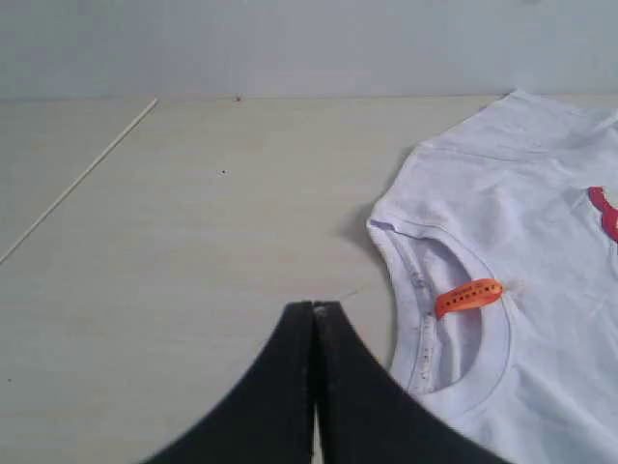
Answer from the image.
To grasp the orange neck tag, the gripper must open about 1.7 centimetres.
Measured along its longest side, the orange neck tag is about 4.8 centimetres.
The range from the camera to the orange neck tag is 33.7 centimetres.
The white T-shirt is at a depth of 44.5 centimetres.
